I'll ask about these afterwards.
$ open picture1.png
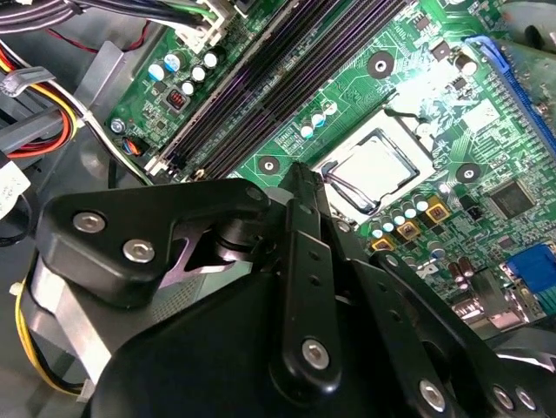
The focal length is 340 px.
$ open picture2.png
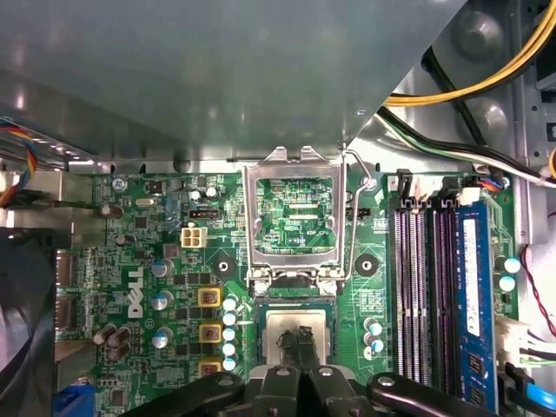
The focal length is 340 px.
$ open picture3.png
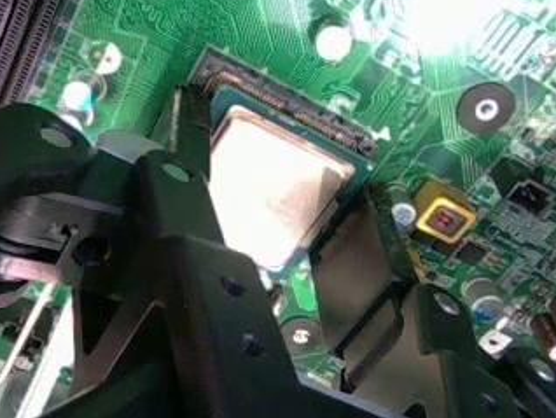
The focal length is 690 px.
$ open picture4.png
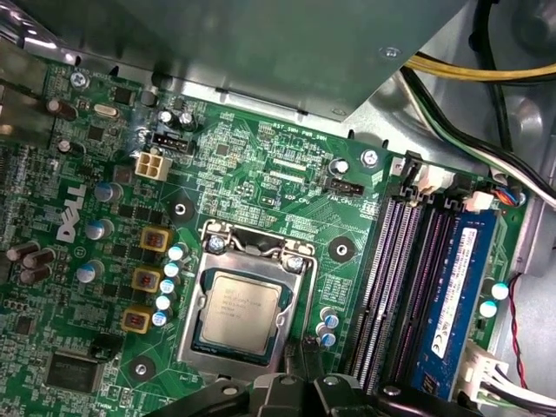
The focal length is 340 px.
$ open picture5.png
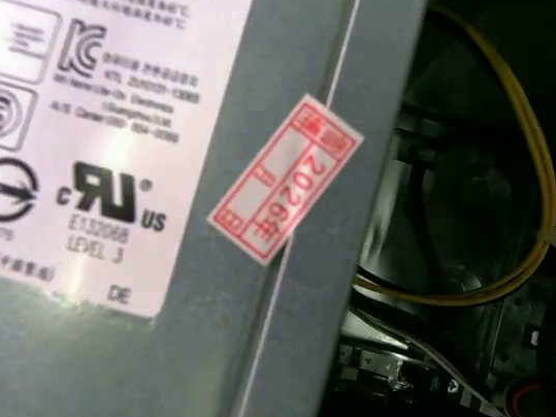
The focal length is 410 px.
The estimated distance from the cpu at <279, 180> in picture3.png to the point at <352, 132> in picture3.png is two centimetres.
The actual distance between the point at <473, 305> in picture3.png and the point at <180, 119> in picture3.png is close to nine centimetres.
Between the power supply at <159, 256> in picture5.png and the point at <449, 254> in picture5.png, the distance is eighteen centimetres.
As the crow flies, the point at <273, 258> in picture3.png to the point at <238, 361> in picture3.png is nine centimetres.
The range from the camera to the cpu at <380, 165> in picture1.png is eighteen centimetres.
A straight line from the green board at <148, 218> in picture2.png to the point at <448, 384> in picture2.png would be eighteen centimetres long.
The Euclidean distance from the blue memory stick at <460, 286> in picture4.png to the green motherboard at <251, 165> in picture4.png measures ten centimetres.
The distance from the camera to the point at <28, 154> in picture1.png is sixteen centimetres.
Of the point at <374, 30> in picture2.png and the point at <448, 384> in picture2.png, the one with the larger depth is the point at <448, 384> in picture2.png.
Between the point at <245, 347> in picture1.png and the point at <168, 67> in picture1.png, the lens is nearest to the point at <245, 347> in picture1.png.
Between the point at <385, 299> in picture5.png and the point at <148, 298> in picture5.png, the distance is sixteen centimetres.
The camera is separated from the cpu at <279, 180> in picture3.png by fifteen centimetres.
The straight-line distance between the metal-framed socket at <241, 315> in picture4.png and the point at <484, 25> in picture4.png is eighteen centimetres.
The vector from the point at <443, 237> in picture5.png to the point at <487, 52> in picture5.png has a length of eleven centimetres.
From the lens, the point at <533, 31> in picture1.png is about eleven centimetres away.
